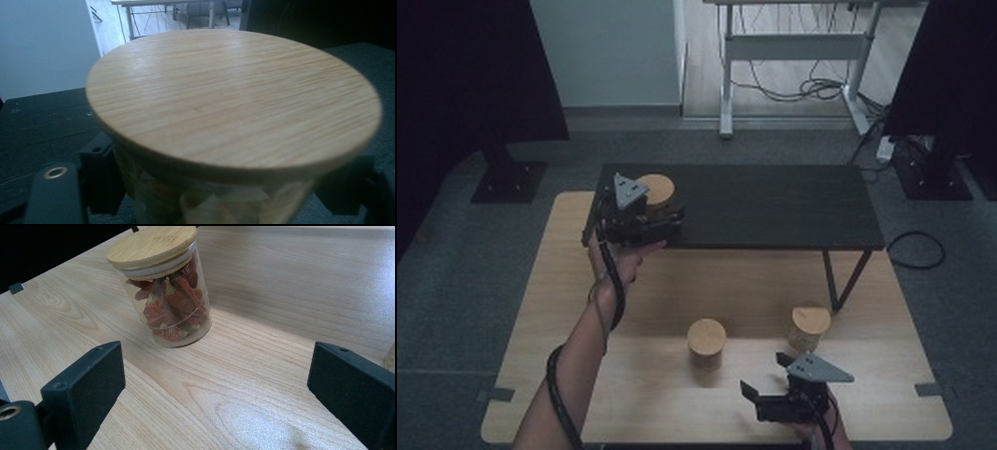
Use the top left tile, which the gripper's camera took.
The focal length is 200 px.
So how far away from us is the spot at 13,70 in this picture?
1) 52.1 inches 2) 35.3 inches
1
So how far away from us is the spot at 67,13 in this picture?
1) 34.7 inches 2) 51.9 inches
2
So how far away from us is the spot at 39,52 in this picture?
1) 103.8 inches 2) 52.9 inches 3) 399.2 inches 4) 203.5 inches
2
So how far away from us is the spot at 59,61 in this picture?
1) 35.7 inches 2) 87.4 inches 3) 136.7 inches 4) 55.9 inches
4
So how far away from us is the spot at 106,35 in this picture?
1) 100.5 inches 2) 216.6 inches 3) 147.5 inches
1
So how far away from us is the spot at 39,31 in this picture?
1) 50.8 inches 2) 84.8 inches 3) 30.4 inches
1
